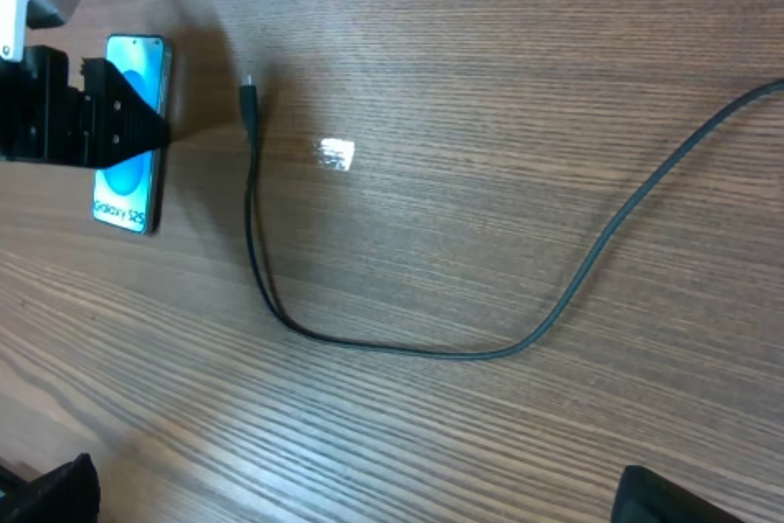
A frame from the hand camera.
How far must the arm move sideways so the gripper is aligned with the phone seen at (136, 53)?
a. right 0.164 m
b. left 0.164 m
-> b. left 0.164 m
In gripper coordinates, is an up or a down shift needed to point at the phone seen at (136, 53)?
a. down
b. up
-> b. up
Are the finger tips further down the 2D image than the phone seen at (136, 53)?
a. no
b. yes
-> b. yes
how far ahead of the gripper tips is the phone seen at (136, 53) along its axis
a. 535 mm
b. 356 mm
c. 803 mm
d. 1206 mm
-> b. 356 mm
